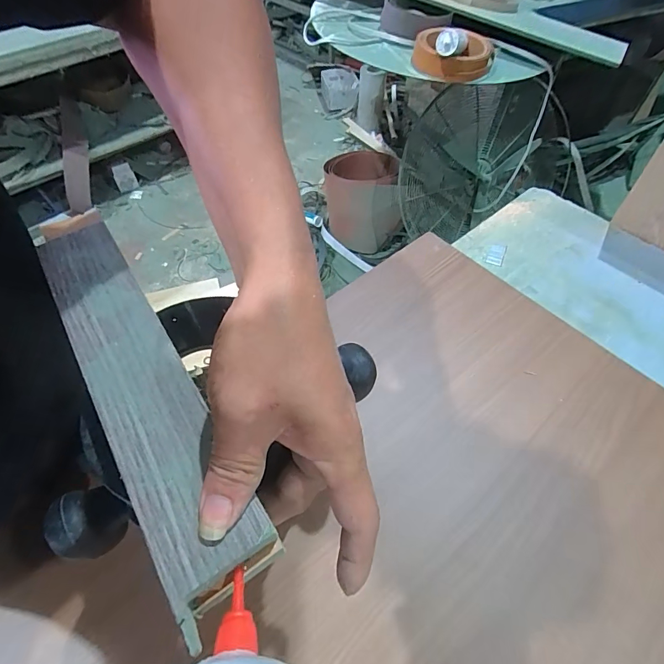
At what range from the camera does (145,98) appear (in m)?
1.825

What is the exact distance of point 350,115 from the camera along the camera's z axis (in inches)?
90.75

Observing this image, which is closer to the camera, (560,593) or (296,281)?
(296,281)

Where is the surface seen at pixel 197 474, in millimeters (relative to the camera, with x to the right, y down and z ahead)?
(-69, 73, 207)

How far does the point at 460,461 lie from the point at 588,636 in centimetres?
19.2

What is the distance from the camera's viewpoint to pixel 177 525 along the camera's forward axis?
19.3cm

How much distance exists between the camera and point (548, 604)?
0.423 metres

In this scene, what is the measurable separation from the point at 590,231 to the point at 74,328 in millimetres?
918

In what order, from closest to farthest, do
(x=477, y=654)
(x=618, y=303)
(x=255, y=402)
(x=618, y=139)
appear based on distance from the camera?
1. (x=255, y=402)
2. (x=477, y=654)
3. (x=618, y=303)
4. (x=618, y=139)

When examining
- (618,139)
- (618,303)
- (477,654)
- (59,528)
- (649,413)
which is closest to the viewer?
(59,528)

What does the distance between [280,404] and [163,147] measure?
236.0 centimetres

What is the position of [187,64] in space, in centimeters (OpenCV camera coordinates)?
(-7.9, -14.5, 21.6)

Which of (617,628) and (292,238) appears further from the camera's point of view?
(617,628)

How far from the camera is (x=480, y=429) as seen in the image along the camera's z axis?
53.9 centimetres

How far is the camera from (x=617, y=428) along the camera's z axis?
21.07 inches

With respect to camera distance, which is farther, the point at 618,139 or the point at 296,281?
the point at 618,139

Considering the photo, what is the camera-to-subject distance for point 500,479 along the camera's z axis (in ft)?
1.647

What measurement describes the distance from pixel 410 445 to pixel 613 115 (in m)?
2.478

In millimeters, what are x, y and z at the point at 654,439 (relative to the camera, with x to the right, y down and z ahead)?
(404, 135, 529)

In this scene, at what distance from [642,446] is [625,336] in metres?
0.245

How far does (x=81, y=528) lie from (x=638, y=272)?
3.080ft

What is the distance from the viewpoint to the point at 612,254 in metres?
0.809

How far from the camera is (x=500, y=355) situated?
1.960 feet
